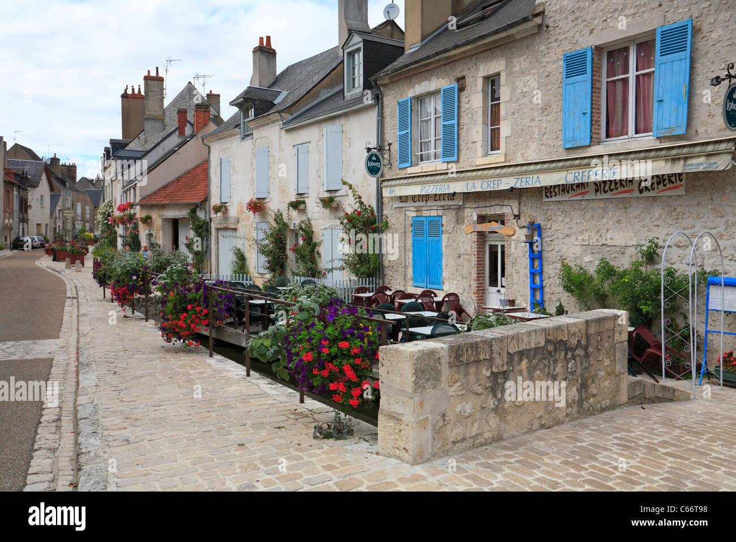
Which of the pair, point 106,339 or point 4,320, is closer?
point 106,339

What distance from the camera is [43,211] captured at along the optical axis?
6028 cm

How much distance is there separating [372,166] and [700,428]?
9.25 meters

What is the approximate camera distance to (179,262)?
10047 millimetres

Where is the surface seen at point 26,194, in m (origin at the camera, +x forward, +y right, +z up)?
(54.59, -31.68, 7.06)

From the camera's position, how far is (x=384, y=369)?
4.25 m

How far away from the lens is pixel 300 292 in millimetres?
5578

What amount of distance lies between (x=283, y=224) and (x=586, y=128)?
403 inches

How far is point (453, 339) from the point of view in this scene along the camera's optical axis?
14.7ft

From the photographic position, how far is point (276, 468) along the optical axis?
408 cm

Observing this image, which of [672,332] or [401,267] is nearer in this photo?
[672,332]

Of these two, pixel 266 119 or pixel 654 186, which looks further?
pixel 266 119

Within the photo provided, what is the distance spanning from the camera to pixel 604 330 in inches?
229

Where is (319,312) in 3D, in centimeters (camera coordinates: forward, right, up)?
(502, -41, -35)

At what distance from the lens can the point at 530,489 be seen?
3676 millimetres

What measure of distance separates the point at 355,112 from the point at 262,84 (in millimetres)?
8089

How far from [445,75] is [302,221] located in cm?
639

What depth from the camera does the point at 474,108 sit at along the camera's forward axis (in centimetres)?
1089

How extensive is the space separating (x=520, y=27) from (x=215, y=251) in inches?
596

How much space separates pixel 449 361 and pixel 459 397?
0.99ft

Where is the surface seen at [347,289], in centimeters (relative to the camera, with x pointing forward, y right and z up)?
(1300, -46, -42)
